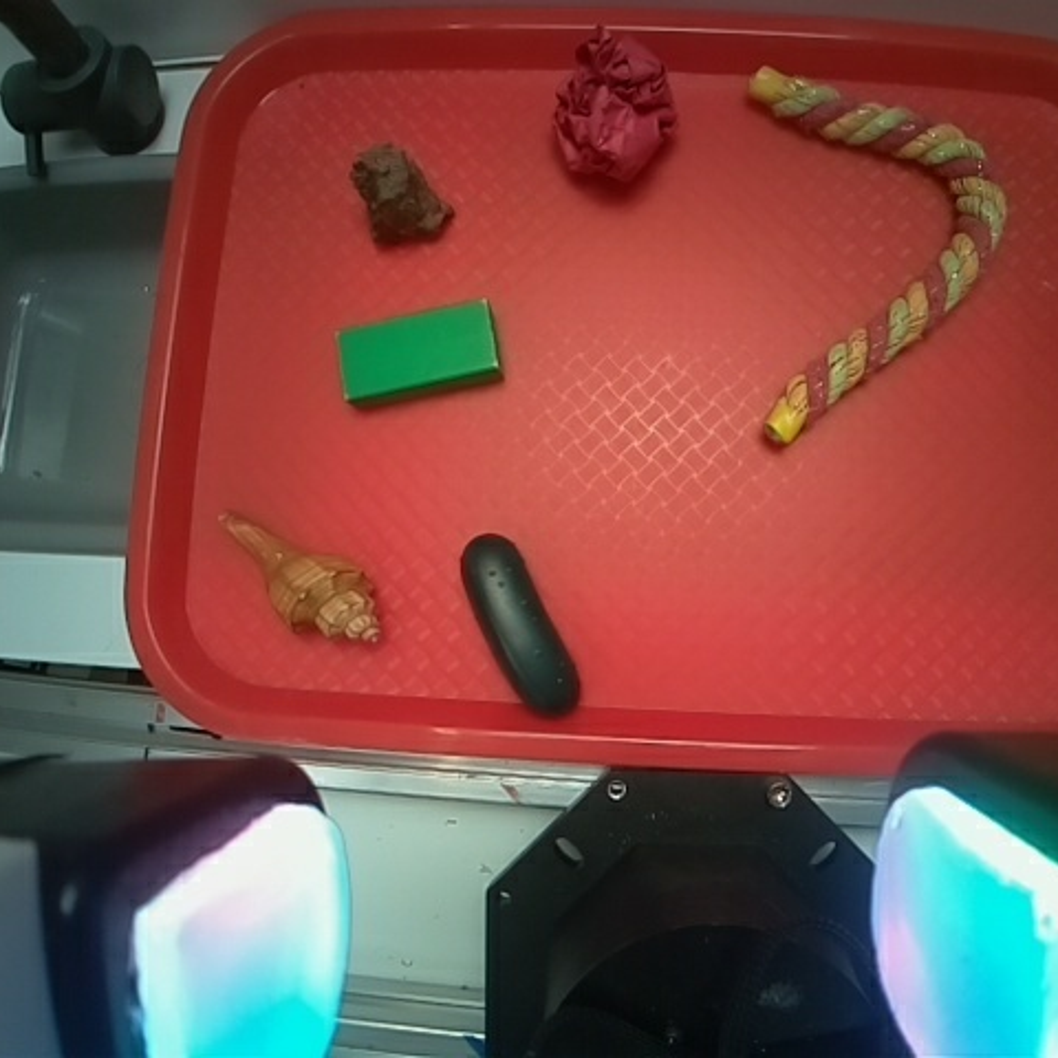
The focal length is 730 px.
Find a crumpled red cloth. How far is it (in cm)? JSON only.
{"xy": [613, 106], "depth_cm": 26.8}
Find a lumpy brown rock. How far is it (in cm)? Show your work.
Position in the image: (400, 192)
Opposite edges: (382, 143), (419, 242)
Size in the image = √((419 − 382)² + (242 − 143)²) = 106 px
True size ≈ 3.9 cm
Distance = focal length × true size / size in the image = 730 × 3.9 / 106 = 26.9 cm
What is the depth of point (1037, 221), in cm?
29.6
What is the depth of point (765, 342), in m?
0.292
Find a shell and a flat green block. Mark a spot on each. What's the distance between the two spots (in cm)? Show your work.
Shell: pixel (307, 580), depth ≈ 25.8 cm
Flat green block: pixel (422, 353), depth ≈ 27.8 cm
Difference in the image plane ≈ 9.3 cm
Depth difference = 27.8 − 25.8 = 2.0 cm
Distance = √(difference in the image plane² + depth difference²) = √(9.3² + 2.0²) = 9.5 cm
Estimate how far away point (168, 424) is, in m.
0.285
